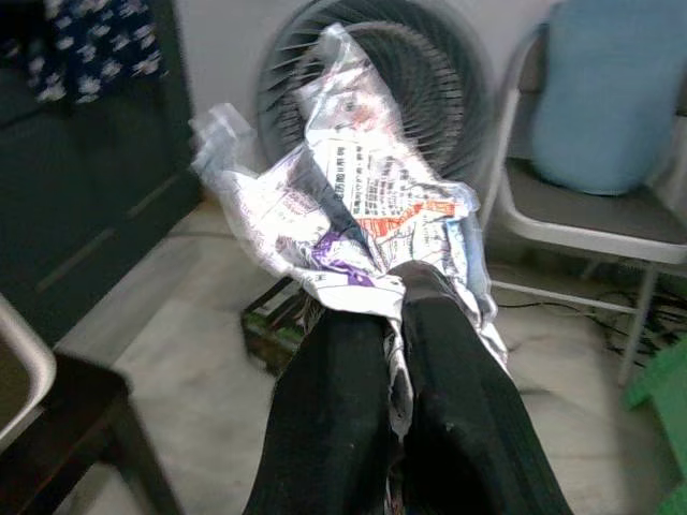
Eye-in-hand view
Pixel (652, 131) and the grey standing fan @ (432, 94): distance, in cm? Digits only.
71.8
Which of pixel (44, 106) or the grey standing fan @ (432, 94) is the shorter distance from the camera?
grey standing fan @ (432, 94)
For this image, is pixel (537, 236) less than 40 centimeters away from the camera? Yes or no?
No.
